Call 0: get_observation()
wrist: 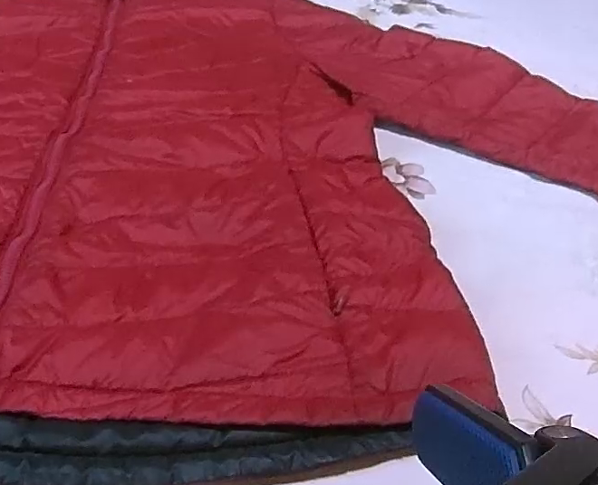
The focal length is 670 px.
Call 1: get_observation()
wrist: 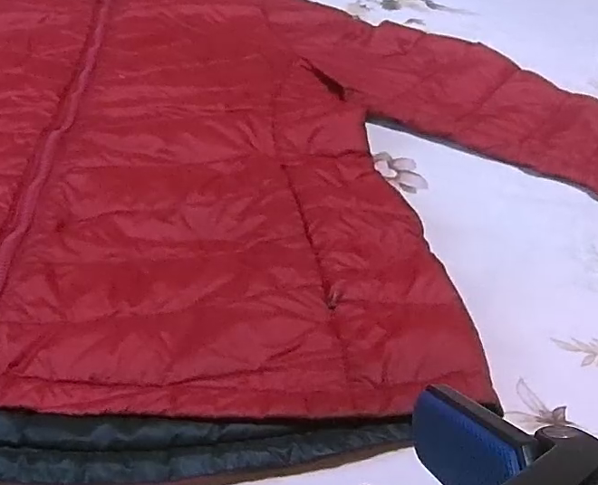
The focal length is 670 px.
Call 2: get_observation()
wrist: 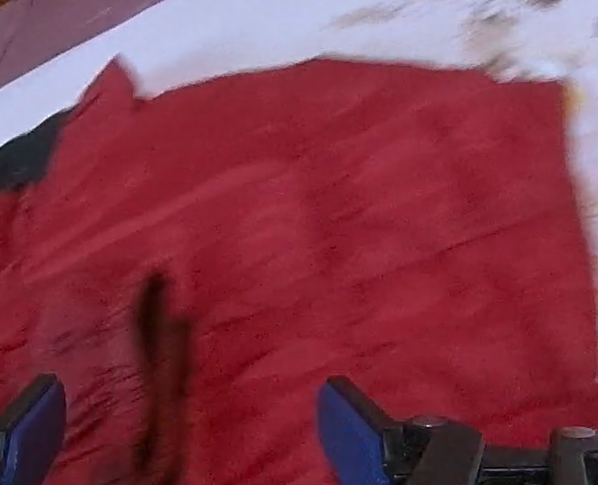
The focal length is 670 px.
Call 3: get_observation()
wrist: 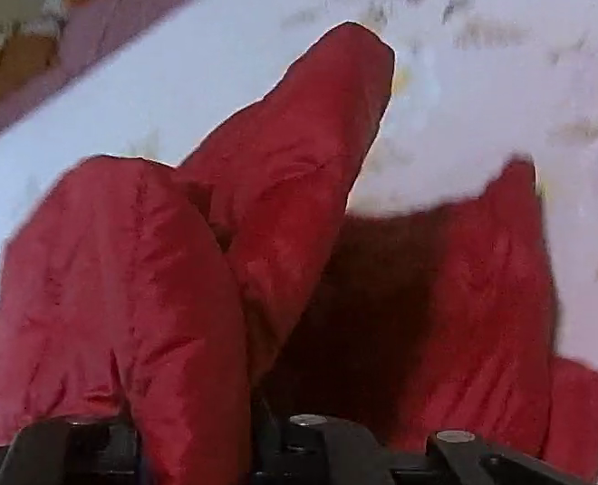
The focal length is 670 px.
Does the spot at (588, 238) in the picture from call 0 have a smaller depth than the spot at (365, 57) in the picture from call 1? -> yes
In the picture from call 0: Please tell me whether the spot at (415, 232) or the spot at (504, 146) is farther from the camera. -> spot at (504, 146)
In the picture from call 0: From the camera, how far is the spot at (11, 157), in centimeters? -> 43.2
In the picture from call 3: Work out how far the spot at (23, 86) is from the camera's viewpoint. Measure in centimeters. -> 182.3
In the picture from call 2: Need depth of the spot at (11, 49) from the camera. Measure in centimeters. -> 160.3
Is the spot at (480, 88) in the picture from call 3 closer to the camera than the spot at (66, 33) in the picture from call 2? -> yes
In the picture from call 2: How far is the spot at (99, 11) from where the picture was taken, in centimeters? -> 143.4
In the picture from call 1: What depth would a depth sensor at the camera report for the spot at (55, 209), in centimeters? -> 39.0
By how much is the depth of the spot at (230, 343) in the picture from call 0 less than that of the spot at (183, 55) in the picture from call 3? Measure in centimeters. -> 25.6
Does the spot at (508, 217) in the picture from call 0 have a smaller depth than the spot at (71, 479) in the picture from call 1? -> no
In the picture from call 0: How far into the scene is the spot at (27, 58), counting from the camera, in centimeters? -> 57.1
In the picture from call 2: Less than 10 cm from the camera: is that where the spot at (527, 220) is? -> no
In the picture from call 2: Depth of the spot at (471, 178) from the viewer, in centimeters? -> 25.8
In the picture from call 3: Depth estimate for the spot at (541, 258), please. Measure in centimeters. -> 24.8
